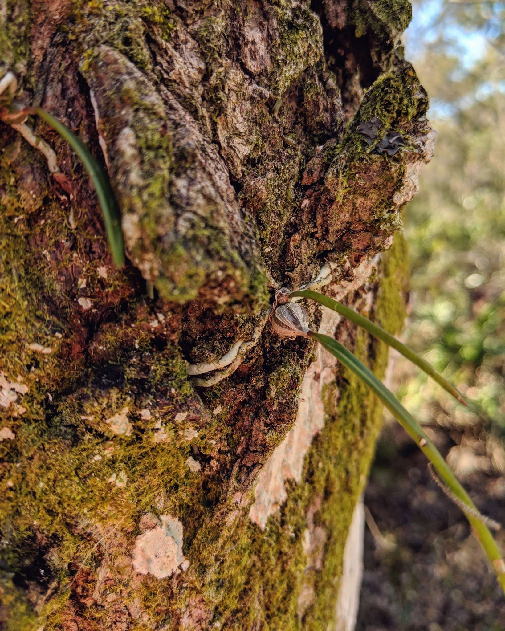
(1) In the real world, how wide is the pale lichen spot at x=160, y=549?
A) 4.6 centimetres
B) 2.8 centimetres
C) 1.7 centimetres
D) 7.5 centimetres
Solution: C
